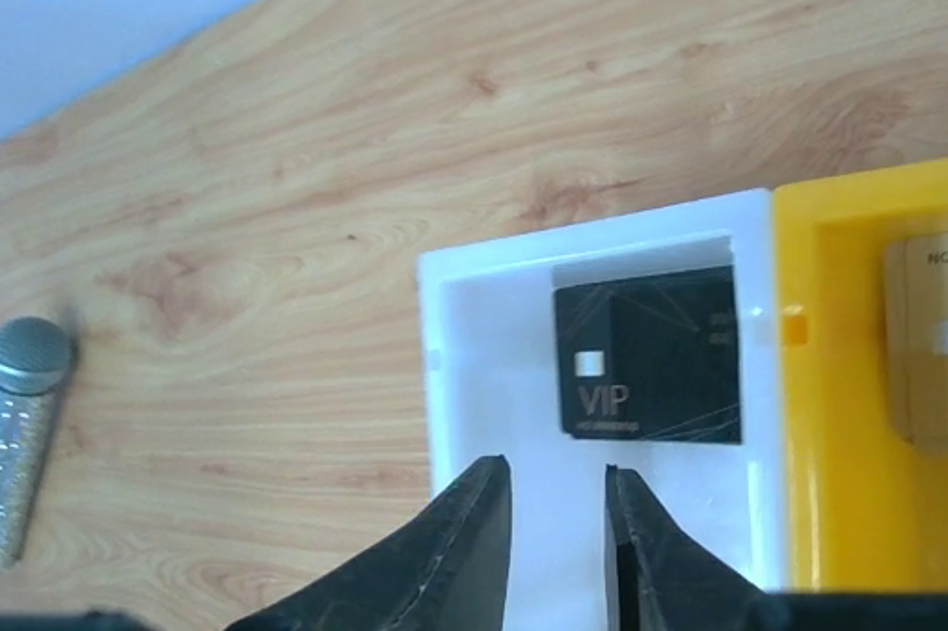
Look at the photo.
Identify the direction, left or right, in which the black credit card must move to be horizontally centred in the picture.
Left
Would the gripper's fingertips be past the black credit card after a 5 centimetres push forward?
No
